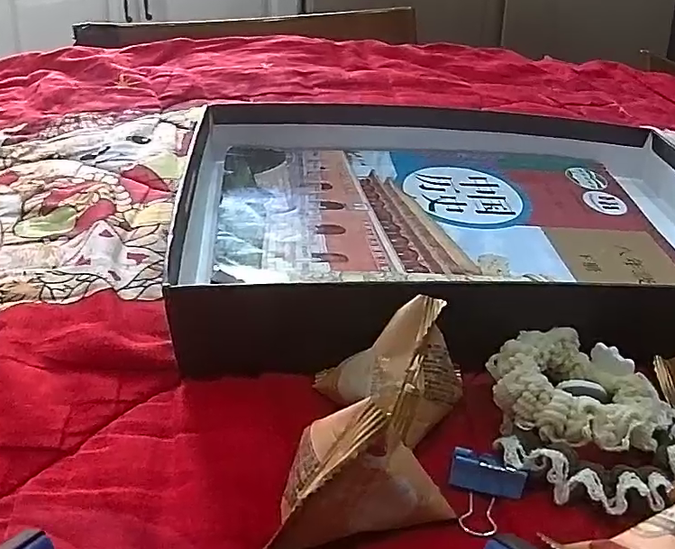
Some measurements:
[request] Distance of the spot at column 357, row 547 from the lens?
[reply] 195 millimeters
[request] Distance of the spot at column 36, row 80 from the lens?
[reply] 599 millimeters
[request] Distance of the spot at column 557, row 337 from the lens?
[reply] 254 millimeters
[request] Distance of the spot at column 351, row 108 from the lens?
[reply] 431 millimeters
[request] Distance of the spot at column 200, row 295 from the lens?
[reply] 241 millimeters
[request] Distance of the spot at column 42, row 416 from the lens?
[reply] 236 millimeters
